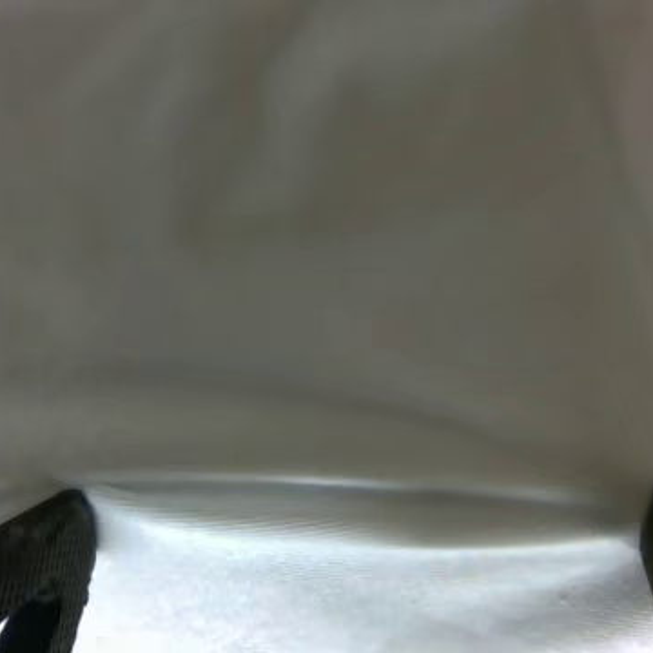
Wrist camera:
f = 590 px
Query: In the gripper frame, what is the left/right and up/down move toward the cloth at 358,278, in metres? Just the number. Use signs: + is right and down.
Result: -0.001, -0.042
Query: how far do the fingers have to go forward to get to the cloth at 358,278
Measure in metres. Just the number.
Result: 0.008
